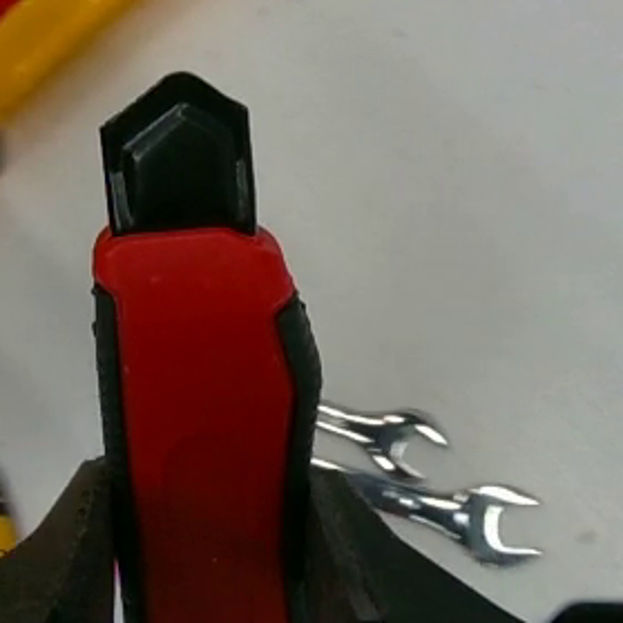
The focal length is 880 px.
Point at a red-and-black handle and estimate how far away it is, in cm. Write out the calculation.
Pixel: (208, 371)
Endpoints: (112, 482), (310, 467)
Apparent size = √((310 - 112)² + (482 - 467)²) = 199 px
Real size ≈ 2.9 cm
Depth = focal length × real size / apparent size = 880 × 2.9 / 199 = 12.8 cm
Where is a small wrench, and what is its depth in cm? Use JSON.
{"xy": [382, 434], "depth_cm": 36.3}
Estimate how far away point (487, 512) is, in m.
0.349
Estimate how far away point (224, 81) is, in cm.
40.8
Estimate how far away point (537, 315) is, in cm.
36.0
